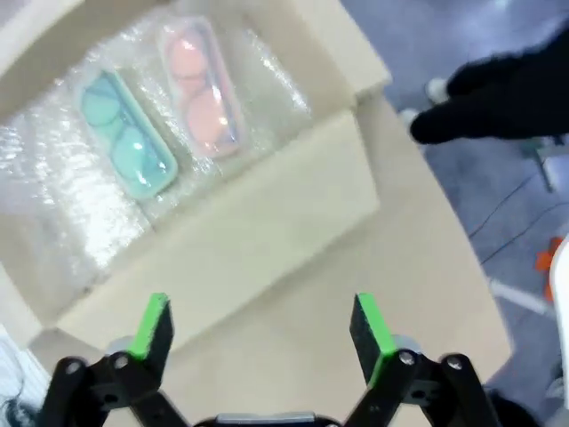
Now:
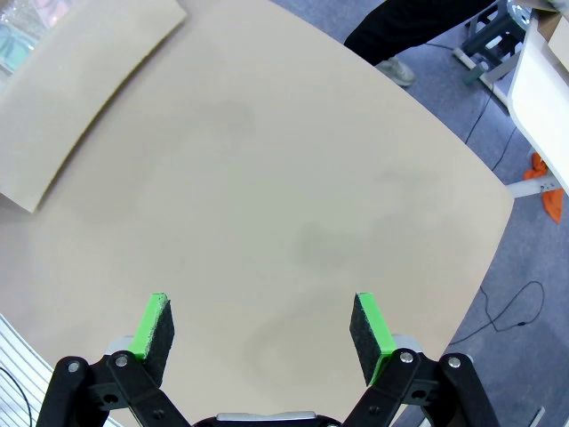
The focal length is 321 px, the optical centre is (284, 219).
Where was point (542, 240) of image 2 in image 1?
[527, 320]
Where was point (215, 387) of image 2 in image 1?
out of view
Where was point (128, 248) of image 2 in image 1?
hidden
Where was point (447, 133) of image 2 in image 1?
[483, 294]
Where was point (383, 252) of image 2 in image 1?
hidden
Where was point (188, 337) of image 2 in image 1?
[192, 408]
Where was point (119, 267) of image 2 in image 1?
hidden
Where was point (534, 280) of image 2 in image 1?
hidden
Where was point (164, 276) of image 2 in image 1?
[182, 362]
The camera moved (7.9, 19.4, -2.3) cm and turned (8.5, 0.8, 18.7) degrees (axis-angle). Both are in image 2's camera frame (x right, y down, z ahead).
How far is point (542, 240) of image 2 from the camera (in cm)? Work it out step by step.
In image 1: (527, 320)
Lens distortion: too large to triangulate
Depth by eye ~ 141.3 cm
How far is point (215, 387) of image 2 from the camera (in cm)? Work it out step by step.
In image 1: out of view, so can't triangulate
Depth by eye ~ 34.4 cm
